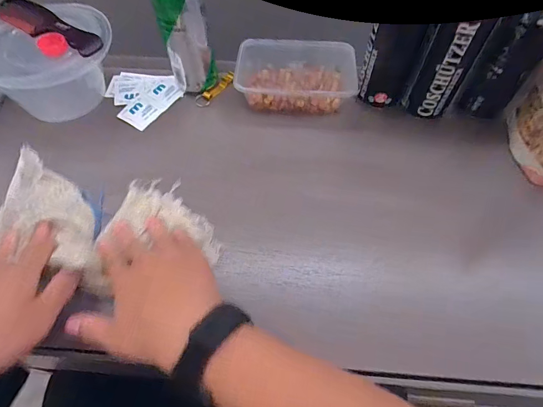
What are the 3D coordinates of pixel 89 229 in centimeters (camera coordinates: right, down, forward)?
(-20.8, 2.9, 38.9)

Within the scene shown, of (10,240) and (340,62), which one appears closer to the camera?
(10,240)

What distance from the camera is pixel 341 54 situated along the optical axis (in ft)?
1.659

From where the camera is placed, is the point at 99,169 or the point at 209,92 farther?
the point at 209,92

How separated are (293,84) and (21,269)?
404 millimetres

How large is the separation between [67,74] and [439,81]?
1.524 ft

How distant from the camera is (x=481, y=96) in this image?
46.7 cm

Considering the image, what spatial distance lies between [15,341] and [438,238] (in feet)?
1.702

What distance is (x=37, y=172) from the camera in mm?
428

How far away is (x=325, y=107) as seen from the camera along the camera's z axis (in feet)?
1.636

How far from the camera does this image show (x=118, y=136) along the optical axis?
1.567ft

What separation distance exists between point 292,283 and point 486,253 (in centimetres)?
32.7

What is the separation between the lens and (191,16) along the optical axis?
45.3 centimetres

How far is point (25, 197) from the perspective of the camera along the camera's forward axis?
1.334 ft

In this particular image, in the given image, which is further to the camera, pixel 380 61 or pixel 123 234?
pixel 380 61

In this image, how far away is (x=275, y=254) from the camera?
390 millimetres

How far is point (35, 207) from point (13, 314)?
156 millimetres

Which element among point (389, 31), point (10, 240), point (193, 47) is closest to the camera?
point (10, 240)

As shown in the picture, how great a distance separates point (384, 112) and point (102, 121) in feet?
1.338

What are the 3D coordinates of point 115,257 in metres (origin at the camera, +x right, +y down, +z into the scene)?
(-0.162, 0.056, 0.354)

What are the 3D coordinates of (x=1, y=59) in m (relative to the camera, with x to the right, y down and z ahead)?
(-0.343, -0.183, 0.432)

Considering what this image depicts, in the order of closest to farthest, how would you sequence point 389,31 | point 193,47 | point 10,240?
point 10,240 < point 389,31 < point 193,47

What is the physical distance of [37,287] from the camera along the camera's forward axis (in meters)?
0.313
